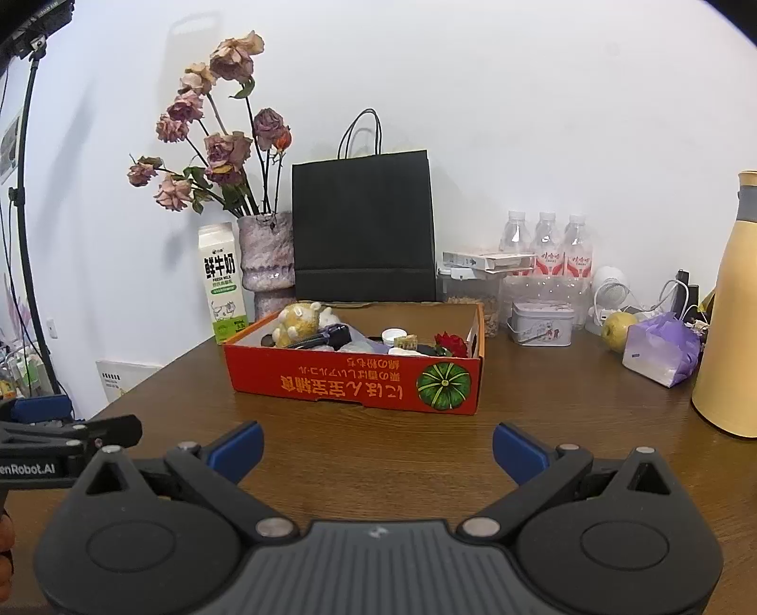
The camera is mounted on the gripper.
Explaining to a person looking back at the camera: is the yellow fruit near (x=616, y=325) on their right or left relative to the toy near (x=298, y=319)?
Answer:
left
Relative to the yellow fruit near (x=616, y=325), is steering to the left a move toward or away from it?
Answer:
away from
